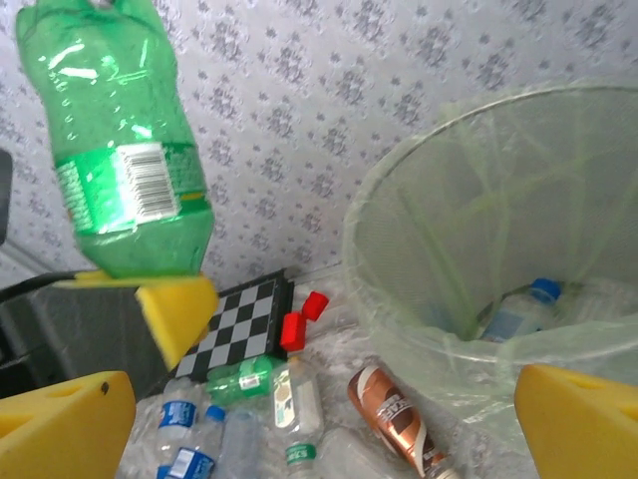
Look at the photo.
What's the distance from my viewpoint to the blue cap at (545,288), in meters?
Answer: I'd say 0.479 m.
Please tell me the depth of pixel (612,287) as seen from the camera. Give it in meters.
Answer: Roughly 0.449 m.
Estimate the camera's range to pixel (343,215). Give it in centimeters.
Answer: 69.6 cm.
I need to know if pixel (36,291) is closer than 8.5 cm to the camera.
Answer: No.
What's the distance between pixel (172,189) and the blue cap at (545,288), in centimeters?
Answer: Estimated: 47.2 cm.
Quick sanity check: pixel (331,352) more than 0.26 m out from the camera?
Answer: Yes.
